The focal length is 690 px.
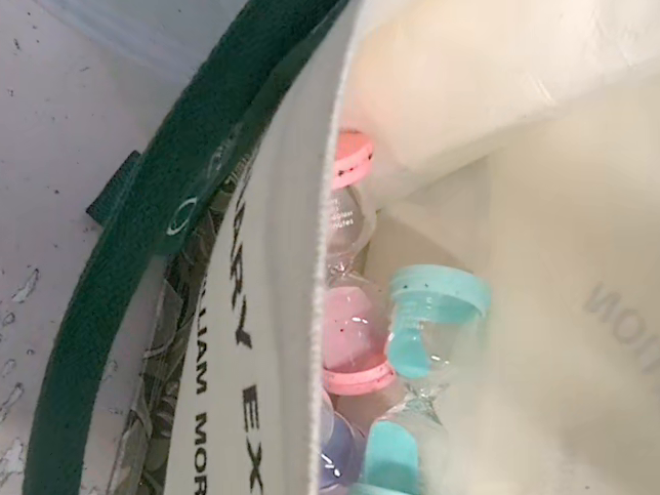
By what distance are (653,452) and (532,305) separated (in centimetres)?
6.6

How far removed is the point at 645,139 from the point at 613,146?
0.036 feet

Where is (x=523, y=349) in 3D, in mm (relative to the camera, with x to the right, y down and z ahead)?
(75, 40, 272)

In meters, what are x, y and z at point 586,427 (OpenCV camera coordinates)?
(0.095, 0.064, 0.253)

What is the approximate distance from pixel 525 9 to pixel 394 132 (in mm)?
69

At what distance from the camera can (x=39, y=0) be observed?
0.312m

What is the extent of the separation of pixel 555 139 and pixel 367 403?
120mm

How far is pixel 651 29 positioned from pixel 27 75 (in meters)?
0.238

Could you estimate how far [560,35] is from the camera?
0.201 meters

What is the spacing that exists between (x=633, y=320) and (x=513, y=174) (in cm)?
6.8

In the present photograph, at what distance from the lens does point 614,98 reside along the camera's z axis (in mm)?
246

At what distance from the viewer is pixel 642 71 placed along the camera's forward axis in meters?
0.213

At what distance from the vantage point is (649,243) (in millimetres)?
242

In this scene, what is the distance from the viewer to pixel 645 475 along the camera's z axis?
238 mm

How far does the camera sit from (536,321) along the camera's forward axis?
0.270m

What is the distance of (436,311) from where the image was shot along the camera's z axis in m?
0.283

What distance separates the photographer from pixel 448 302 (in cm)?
28.3

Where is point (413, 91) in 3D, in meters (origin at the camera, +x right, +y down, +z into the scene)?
(0.027, -0.045, 0.237)
